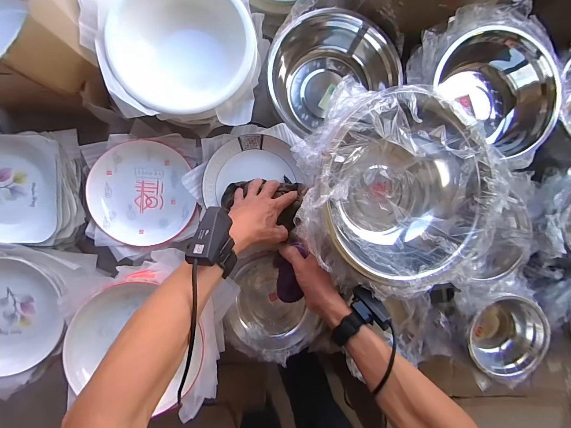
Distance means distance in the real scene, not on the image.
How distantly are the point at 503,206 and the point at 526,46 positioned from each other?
32.1cm

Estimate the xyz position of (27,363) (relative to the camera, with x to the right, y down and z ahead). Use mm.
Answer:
(-443, 256, 481)

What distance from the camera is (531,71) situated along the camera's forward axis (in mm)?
543

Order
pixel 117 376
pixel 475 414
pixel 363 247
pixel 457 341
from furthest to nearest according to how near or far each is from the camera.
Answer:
pixel 475 414 > pixel 457 341 > pixel 363 247 > pixel 117 376

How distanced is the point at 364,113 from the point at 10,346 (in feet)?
2.29

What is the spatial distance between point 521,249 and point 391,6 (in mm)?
563

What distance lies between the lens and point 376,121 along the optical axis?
37.4 cm

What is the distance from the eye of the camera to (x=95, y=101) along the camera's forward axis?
0.54 meters

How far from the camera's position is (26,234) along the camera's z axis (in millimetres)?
482

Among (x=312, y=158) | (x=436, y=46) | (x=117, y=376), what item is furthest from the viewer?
(x=436, y=46)

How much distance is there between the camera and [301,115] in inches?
25.50

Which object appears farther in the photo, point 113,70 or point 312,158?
point 113,70

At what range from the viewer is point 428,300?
23.79 inches

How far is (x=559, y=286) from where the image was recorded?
613 millimetres

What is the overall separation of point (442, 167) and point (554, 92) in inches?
12.44

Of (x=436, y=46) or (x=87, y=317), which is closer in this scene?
(x=87, y=317)

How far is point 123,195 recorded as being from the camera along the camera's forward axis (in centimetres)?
55.9

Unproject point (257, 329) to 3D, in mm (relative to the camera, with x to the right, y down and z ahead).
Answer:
(-65, 263, 639)

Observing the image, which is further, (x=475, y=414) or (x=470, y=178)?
(x=475, y=414)

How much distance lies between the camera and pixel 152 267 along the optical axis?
513 millimetres

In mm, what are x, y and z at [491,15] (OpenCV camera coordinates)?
(379, -366, 516)

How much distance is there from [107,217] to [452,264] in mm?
615

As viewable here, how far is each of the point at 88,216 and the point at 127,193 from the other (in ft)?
0.26
